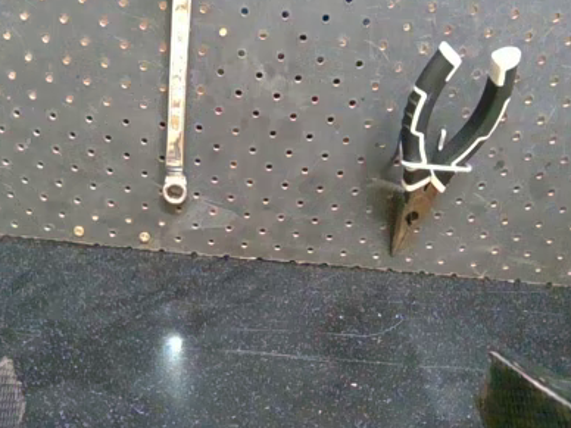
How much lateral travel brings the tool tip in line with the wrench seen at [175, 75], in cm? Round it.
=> Left 6 centimetres
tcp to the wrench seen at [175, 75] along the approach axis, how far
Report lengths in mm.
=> 249 millimetres
